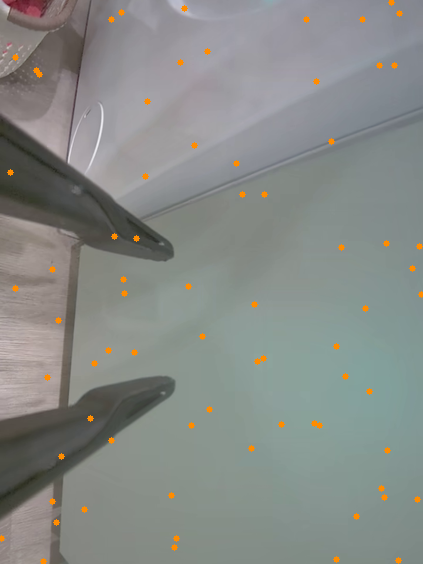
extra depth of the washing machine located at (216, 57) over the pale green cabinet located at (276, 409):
8 centimetres
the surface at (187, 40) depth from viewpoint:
29 centimetres
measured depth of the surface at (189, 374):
23 centimetres
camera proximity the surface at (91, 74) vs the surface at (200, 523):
The surface at (200, 523)
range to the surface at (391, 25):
17 centimetres
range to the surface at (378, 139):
18 centimetres
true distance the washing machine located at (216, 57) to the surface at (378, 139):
16 centimetres
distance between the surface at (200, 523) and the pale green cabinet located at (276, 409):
12 centimetres
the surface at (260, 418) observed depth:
19 centimetres
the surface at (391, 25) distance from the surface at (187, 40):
19 centimetres
